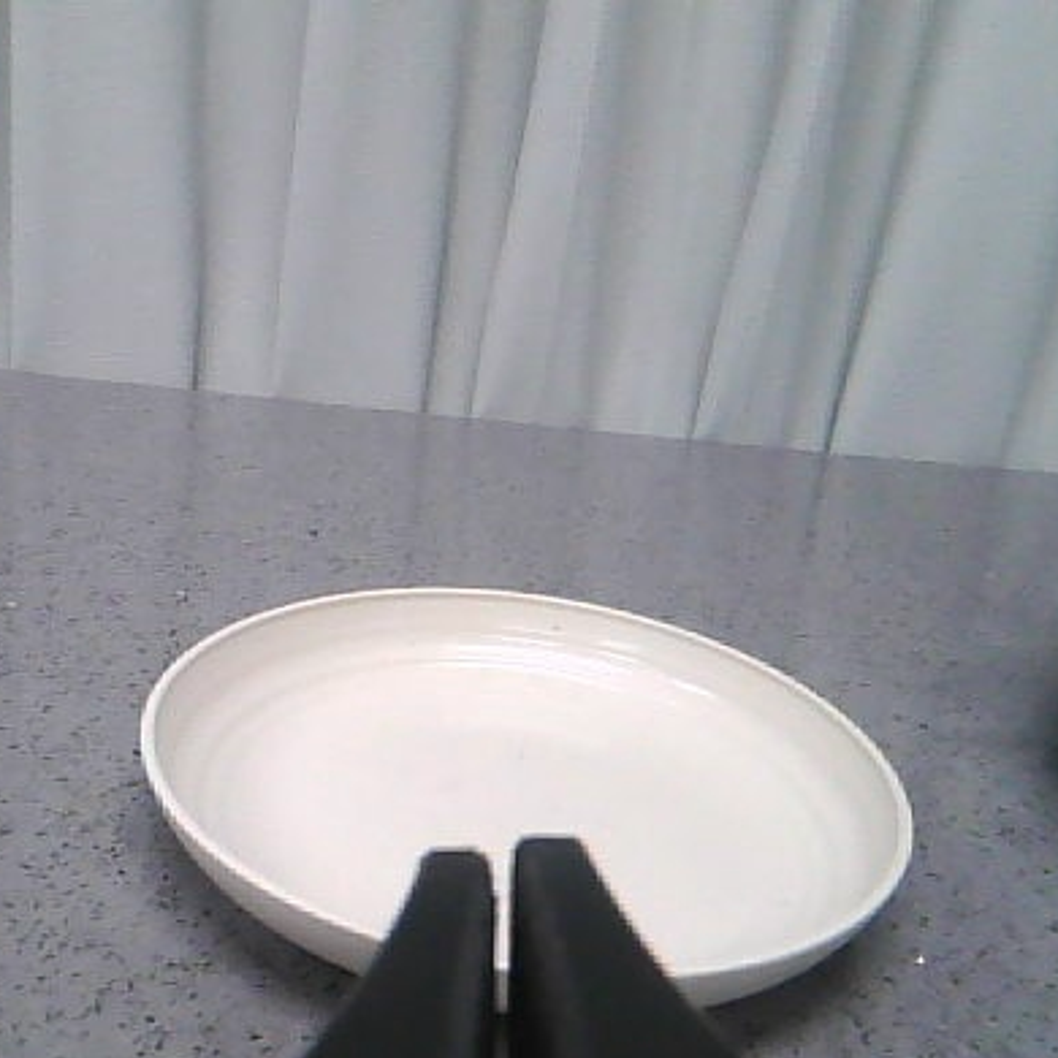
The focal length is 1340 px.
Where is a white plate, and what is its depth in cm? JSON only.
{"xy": [335, 739], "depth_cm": 37.9}
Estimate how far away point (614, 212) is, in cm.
75.1
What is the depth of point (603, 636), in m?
0.44
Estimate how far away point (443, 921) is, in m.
0.10
